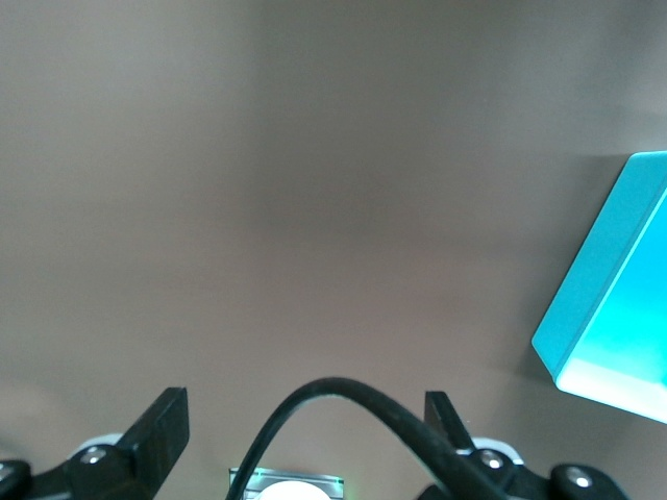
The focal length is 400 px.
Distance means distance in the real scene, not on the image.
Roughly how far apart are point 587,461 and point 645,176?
0.486 meters

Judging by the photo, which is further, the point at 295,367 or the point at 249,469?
the point at 295,367

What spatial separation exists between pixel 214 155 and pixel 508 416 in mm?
598

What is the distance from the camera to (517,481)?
0.324ft

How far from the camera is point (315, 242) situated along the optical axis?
56.4cm

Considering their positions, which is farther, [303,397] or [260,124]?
[260,124]

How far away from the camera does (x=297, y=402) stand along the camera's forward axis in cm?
21.5

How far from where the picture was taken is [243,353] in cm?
62.2

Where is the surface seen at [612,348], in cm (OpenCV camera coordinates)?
(41.0, 14.4, 59.3)

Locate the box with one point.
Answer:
[615,302]

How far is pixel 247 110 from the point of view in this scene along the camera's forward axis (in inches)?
20.20

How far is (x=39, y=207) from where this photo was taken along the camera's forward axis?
1.836ft

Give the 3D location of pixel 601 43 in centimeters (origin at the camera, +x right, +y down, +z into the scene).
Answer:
(31.7, -24.9, 47.7)

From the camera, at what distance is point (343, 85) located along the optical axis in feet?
1.642

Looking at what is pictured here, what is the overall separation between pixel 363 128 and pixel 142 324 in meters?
0.436

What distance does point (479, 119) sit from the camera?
50.8cm

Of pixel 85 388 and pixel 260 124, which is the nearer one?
pixel 260 124

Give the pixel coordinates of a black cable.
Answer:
[340,386]

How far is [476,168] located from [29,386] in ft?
2.528
